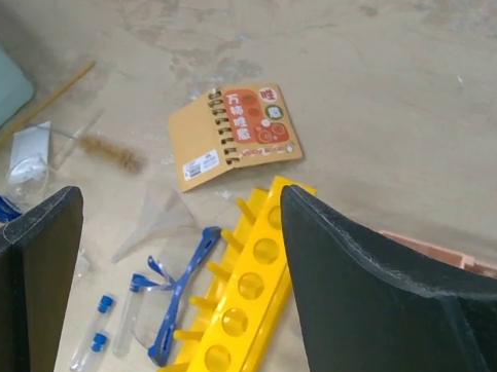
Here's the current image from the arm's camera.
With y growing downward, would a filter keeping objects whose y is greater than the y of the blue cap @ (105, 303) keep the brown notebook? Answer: No
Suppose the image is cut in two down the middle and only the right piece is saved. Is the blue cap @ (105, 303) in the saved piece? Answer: No
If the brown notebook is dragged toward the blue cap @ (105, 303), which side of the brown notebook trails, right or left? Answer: Right
